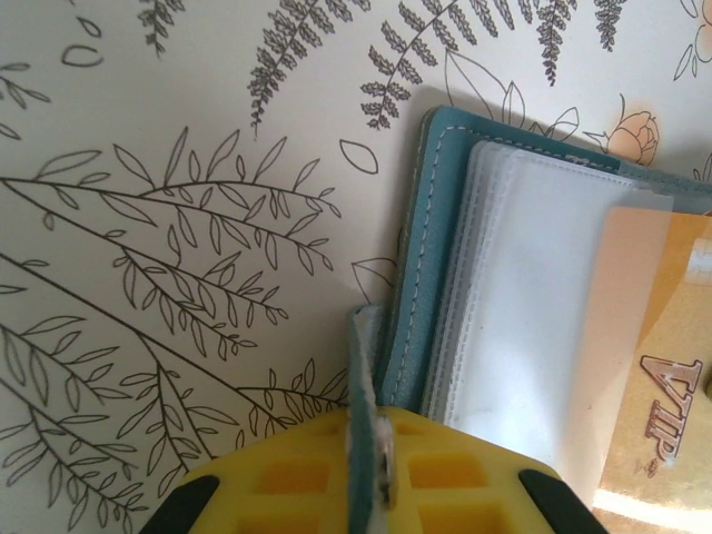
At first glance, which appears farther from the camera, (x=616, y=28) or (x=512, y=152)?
(x=616, y=28)

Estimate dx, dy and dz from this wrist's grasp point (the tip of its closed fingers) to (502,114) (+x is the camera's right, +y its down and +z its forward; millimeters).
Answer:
(29, -68, 0)

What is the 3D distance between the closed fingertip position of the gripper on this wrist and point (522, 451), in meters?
0.035

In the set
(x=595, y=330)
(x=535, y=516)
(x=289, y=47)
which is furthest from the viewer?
(x=595, y=330)

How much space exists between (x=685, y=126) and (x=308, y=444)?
0.422 ft

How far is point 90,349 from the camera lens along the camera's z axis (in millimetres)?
71

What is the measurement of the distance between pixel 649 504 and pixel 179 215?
0.450ft

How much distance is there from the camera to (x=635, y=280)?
0.099 metres

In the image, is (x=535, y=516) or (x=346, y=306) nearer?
(x=535, y=516)

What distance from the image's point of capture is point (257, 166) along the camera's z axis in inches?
2.98

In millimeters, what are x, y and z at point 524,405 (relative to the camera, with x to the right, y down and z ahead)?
(36, 30, 93)

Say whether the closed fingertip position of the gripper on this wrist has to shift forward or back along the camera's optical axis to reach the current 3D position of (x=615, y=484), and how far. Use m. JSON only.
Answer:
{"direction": "forward", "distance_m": 0.019}

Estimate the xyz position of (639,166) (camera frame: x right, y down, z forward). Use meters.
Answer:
(0.073, -0.026, 0.112)

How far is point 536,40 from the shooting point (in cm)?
9.4

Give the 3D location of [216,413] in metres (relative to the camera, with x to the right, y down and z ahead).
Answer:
(-0.027, 0.027, 0.081)

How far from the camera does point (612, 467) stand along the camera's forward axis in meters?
0.111

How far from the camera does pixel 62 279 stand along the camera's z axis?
0.221 ft

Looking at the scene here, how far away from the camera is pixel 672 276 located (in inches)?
3.95

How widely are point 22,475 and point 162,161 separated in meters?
0.056

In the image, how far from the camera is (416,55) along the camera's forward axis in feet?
0.273

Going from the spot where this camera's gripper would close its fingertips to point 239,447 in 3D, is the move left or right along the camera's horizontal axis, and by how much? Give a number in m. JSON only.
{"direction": "left", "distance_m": 0.025}

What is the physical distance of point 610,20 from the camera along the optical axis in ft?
0.331

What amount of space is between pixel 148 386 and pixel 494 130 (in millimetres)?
83

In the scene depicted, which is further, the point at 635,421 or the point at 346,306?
the point at 635,421

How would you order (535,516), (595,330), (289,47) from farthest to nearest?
(595,330), (289,47), (535,516)

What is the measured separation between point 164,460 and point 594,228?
3.84 inches
